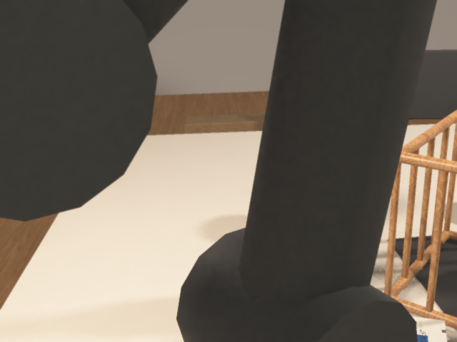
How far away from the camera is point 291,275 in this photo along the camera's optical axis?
10.15 inches

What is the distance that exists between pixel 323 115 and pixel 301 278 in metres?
0.07

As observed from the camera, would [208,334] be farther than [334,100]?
Yes

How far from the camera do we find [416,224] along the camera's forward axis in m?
0.80

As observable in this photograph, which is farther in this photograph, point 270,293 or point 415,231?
point 415,231

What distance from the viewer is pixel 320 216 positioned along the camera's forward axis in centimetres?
24.9

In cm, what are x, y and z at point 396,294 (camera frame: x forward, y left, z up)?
(62.4, -18.4, -13.6)

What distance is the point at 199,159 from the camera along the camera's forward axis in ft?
3.55

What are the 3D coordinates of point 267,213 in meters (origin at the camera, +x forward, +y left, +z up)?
(0.262, -0.018, -0.020)

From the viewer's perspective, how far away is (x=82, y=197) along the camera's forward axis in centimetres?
20.1

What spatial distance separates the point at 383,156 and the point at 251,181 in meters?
0.73

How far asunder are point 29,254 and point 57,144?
91.27 inches

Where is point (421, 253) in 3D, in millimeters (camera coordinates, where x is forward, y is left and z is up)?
(677, -230, -98)

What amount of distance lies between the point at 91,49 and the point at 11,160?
45 millimetres

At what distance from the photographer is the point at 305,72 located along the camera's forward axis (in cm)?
24.1

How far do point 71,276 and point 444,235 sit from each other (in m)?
0.48

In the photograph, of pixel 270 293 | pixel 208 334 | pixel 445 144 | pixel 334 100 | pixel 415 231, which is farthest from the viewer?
pixel 415 231

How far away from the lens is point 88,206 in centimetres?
90.0

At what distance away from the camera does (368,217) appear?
0.25 m

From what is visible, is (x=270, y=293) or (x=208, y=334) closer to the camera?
(x=270, y=293)

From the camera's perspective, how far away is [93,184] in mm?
201

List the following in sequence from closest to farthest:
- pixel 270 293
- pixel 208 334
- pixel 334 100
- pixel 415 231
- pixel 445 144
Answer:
pixel 334 100, pixel 270 293, pixel 208 334, pixel 445 144, pixel 415 231

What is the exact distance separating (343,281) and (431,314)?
0.37 metres
